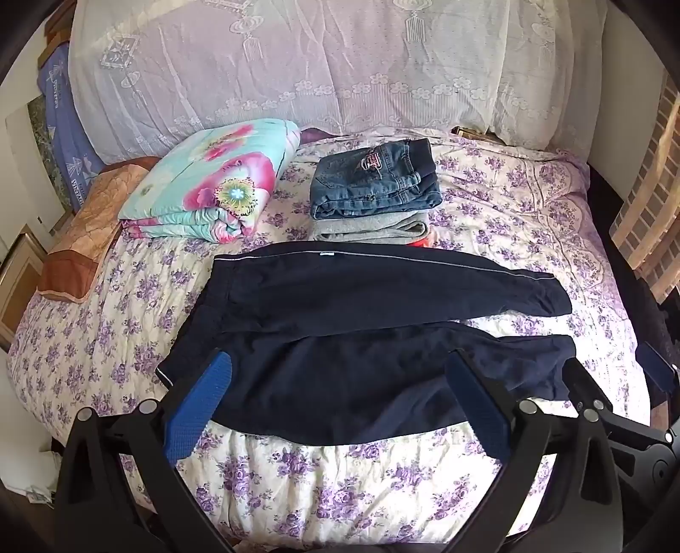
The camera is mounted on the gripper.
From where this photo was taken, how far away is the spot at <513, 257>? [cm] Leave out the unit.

49.7

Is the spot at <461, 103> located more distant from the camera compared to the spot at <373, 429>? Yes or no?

Yes

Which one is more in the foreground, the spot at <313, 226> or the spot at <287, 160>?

spot at <313, 226>

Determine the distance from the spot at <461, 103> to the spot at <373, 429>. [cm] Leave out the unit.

77.2

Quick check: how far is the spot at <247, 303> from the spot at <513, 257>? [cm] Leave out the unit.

56.6

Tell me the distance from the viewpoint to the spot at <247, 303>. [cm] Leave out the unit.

42.2

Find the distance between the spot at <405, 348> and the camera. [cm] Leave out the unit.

37.9

